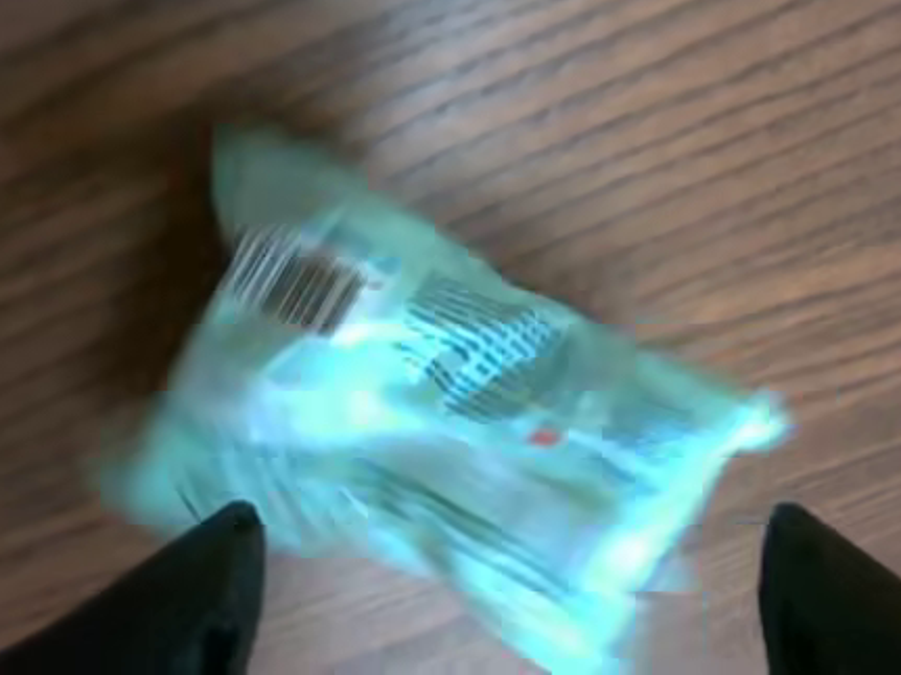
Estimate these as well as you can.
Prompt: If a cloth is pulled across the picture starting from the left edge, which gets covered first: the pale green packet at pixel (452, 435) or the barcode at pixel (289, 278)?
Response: The barcode.

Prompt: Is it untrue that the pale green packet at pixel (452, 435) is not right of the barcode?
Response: Yes.

